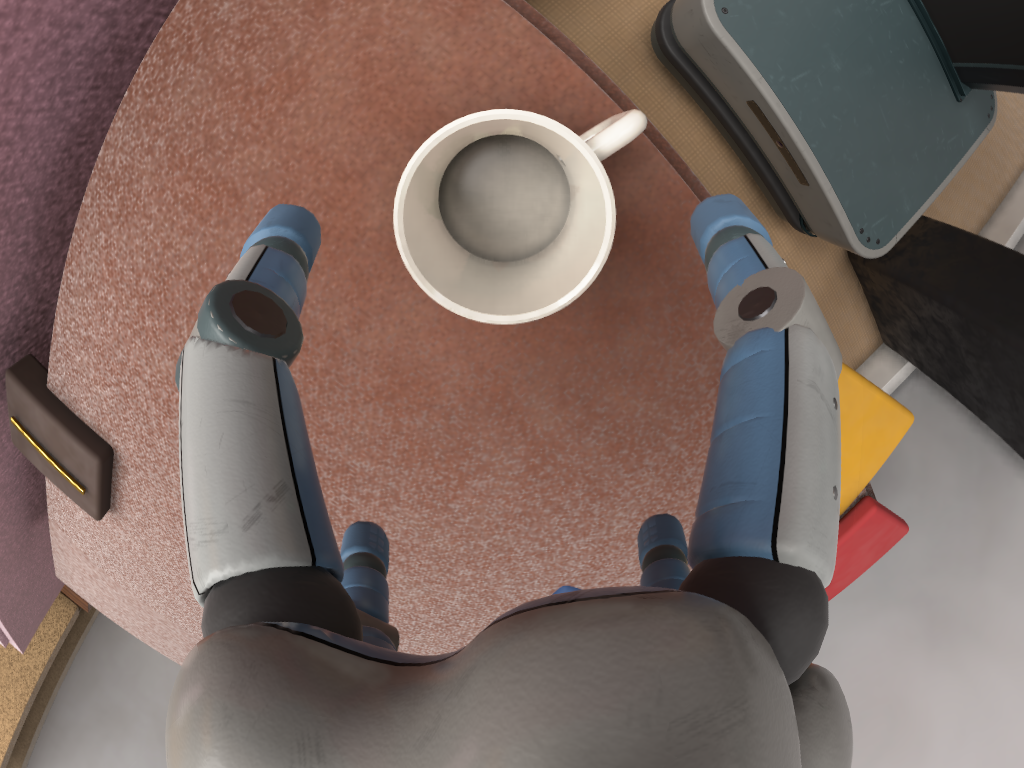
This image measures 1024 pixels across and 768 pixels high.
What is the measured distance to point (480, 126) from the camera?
16.6 cm

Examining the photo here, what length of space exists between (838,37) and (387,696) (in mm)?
693

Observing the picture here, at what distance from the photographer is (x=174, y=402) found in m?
0.32

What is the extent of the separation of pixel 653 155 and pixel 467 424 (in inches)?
8.87

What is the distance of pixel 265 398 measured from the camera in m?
0.06

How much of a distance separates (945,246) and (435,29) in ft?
2.78

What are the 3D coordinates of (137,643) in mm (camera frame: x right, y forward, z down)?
(-1752, 1314, 1214)

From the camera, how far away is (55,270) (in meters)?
0.33

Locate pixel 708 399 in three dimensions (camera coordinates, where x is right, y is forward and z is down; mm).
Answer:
(152, 323, 12)

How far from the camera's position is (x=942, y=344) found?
534 mm

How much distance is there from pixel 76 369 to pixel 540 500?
0.48 meters

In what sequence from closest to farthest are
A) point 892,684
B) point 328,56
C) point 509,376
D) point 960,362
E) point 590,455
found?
point 328,56 → point 509,376 → point 590,455 → point 892,684 → point 960,362

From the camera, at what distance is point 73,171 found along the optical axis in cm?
26.7

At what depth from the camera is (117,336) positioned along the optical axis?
28.3cm

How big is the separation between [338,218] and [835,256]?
2.997 ft

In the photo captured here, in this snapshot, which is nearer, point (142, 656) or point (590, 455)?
point (590, 455)

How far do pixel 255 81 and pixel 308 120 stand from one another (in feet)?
0.17

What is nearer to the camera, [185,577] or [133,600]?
[185,577]

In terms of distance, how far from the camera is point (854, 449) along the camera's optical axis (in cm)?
35.5

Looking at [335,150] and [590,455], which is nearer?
[335,150]

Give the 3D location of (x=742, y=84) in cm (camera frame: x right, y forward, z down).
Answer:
(27.8, 40.4, -36.1)

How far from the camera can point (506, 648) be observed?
0.03 meters

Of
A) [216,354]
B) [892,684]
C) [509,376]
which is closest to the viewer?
[216,354]
